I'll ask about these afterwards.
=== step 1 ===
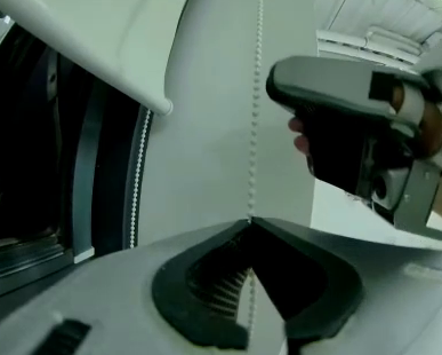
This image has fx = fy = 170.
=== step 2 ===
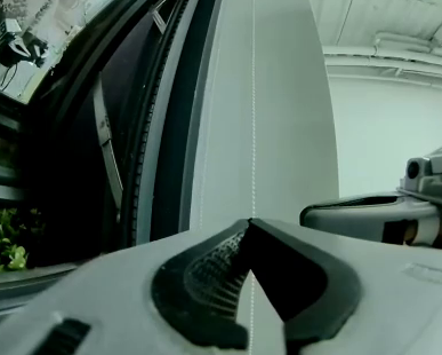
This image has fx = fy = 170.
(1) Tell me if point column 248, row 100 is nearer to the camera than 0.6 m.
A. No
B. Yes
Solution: B.
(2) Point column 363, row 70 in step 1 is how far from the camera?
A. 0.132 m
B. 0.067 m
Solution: B.
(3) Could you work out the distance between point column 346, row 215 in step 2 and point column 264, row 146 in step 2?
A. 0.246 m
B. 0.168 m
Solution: B.
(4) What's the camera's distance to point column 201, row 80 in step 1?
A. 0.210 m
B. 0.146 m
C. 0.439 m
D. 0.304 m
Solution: A.
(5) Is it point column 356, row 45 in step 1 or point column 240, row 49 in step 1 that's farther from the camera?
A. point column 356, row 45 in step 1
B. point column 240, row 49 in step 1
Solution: A.
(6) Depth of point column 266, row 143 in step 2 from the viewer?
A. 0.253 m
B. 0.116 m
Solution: A.
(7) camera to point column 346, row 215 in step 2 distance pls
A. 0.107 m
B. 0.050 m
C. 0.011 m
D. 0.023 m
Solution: A.
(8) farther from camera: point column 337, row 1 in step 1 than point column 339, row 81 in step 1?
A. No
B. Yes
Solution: B.
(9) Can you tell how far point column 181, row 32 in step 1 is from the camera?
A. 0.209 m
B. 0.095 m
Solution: A.
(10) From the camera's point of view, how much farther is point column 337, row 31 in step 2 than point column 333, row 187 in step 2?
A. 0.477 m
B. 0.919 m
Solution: B.
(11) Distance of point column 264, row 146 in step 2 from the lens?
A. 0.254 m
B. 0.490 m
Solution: A.
